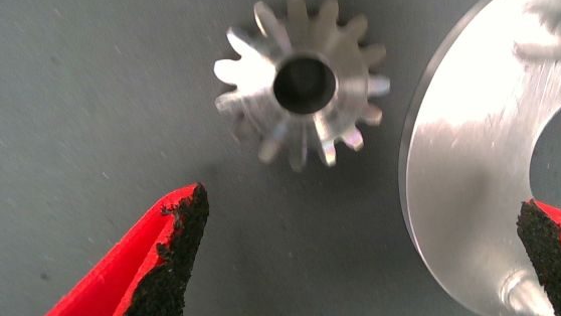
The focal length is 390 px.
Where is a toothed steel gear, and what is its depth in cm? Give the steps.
Location: (303, 80)
Edge pixels: (260, 32), (362, 142)
Span in pixels = sqrt((362 - 260)**2 + (142 - 32)**2) = 150 px
Real span ~ 4.2 cm
Depth = focal length * real span / span in pixels = 390 * 4.2 / 150 = 10.9 cm
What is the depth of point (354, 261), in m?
0.135
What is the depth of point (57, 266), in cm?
11.7
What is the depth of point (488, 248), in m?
0.134
